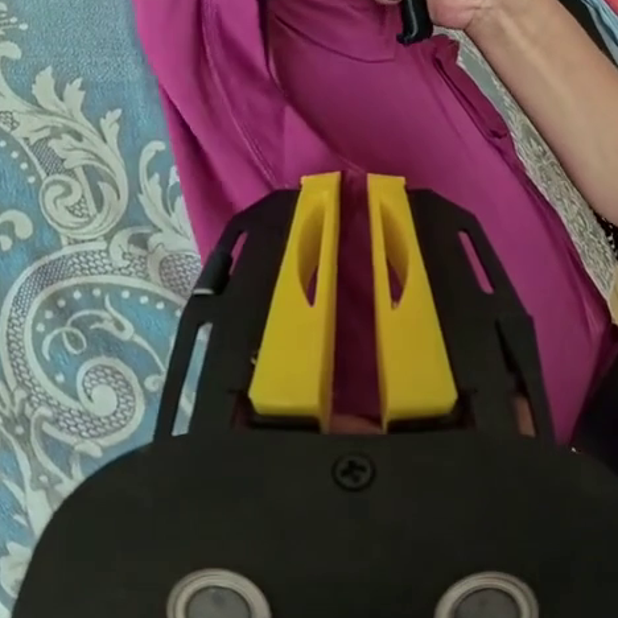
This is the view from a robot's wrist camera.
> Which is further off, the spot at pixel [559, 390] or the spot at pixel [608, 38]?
the spot at pixel [608, 38]
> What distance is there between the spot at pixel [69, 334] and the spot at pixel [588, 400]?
78.4 cm
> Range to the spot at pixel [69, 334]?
21.5 cm
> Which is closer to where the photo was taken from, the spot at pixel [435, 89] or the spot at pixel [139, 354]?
the spot at pixel [139, 354]
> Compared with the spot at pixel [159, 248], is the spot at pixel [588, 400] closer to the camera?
nope
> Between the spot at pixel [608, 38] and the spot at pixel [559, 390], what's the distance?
172.5 cm
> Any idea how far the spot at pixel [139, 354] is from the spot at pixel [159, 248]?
7.6 cm
